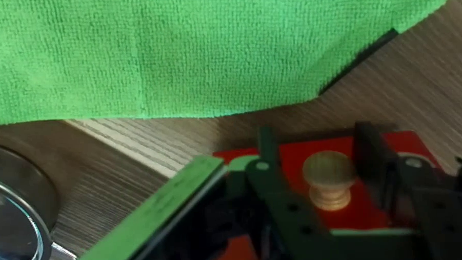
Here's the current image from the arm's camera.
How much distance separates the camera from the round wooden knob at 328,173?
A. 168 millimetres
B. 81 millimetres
A
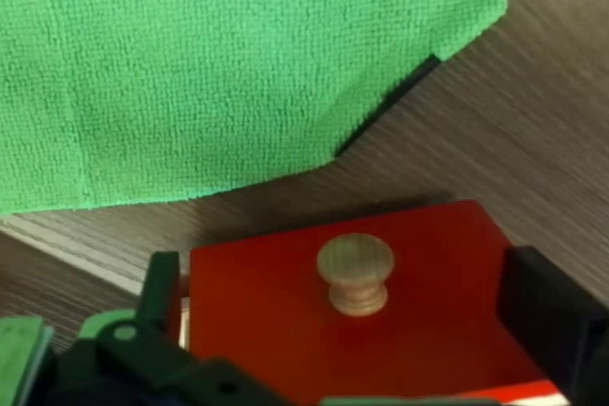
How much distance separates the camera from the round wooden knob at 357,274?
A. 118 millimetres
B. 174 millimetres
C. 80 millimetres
B
